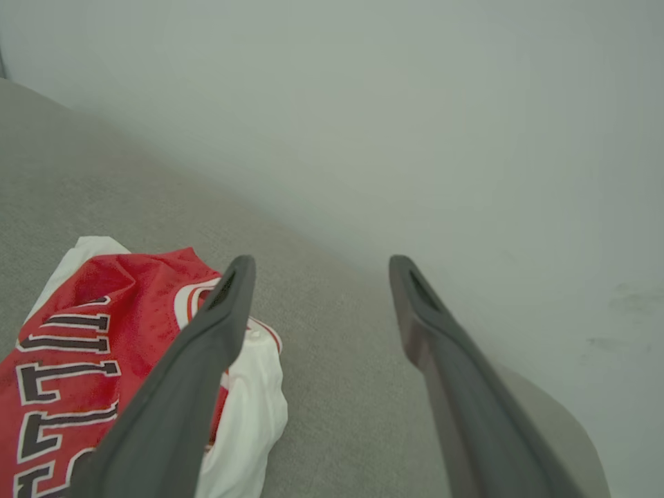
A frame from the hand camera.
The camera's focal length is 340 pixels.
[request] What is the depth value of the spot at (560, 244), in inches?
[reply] 19 inches.
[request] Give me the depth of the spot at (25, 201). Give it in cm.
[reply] It's roughly 34 centimeters from the lens.
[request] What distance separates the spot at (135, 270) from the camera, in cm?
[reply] Around 27 centimeters.
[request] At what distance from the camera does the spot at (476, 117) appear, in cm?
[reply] 45 centimeters.
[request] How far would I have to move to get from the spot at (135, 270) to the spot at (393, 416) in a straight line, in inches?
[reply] About 11 inches, straight-line.
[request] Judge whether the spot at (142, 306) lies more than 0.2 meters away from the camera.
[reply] yes
